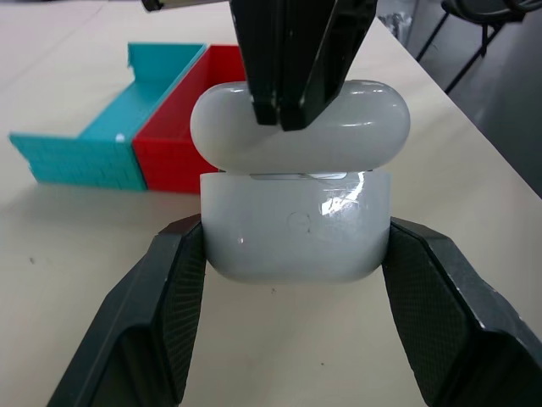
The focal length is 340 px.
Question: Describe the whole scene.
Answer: Black gripper fingers hold a glossy white rounded case above a pale tabletop, while another black gripper reaches in from the top. The case looks slightly open, with a gap between its lid and base. Behind it on the table are a teal open container and a red one, and dark thin legs of some furniture show in the upper right.

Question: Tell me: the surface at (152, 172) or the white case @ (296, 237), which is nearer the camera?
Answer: the white case @ (296, 237)

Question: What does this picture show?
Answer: It shows a small glossy white case held between black gripper fingers over a light-coloured table, with another black gripper at its lid.

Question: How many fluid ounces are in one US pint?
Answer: There are 16 US fluid ounces in one US pint.

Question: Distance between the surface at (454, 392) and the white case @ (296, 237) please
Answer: 4.6 cm

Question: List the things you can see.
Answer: A white case, black gripper parts, a teal container, a red container, a pale tabletop and some dark furniture legs.

